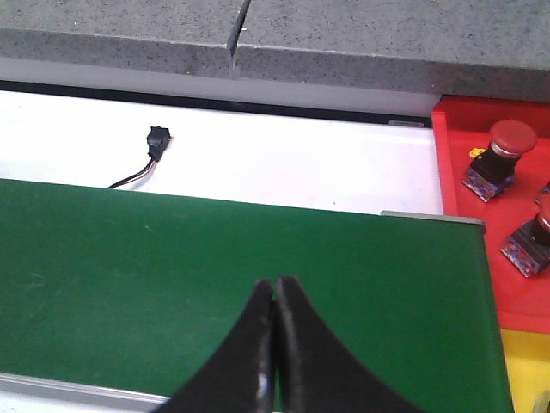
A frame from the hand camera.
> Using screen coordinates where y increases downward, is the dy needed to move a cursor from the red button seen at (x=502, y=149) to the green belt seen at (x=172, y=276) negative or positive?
Positive.
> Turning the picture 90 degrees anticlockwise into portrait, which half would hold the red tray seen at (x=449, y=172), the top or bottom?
Top.
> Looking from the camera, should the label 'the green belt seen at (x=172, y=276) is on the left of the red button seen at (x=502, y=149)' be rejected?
No.
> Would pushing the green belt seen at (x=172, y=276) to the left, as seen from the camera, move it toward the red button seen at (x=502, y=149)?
No.
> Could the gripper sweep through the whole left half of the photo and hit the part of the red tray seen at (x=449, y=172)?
No.
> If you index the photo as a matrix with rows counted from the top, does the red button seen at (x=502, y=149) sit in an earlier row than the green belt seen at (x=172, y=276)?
Yes.
